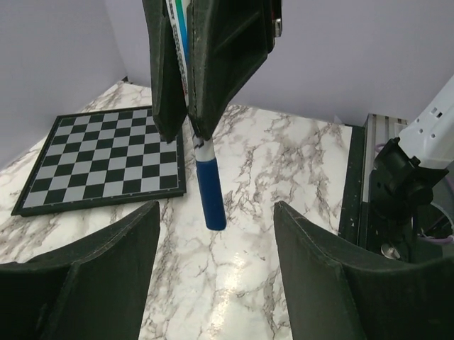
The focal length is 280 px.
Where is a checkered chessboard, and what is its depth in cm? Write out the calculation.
Pixel: (101, 159)
Endpoints: (34, 167), (182, 148)
Span in pixels = sqrt((182 - 34)^2 + (167 - 148)^2) = 149 px
Real span: about 31.1 cm
Distance from the camera = focal length * real span / span in pixels = 280 * 31.1 / 149 = 58.4 cm
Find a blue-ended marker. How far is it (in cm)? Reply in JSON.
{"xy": [203, 148], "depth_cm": 13.0}
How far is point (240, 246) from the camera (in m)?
0.467
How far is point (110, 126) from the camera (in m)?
0.674
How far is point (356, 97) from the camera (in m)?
0.688
